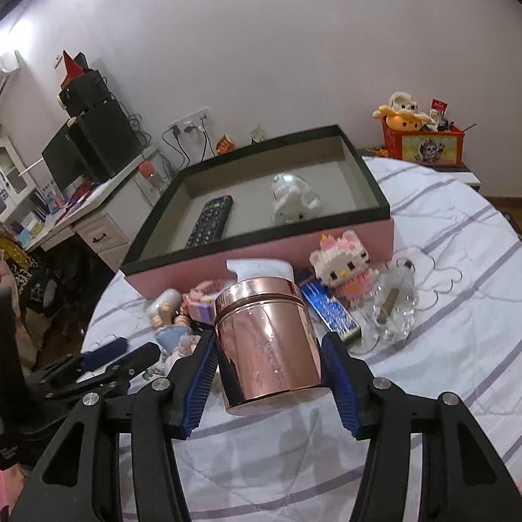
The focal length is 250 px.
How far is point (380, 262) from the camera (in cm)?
20.7
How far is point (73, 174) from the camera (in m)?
1.111
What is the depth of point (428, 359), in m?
0.140
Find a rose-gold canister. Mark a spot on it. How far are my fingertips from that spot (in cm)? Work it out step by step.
Where the fingertips would meet: pixel (271, 343), depth ≈ 12.9 cm
Rose-gold canister: pixel (268, 347), depth ≈ 8.9 cm
Forward = object depth - fingertip depth = 8.9 - 12.9 = -4.0 cm
Right of the fingertips ≈ -0.2 cm
Down from the fingertips ≈ -1.0 cm
Distance = sqrt(forward^2 + right^2 + down^2) = sqrt((-4.0)^2 + (-0.2)^2 + (-1.0)^2) = 4.1 cm
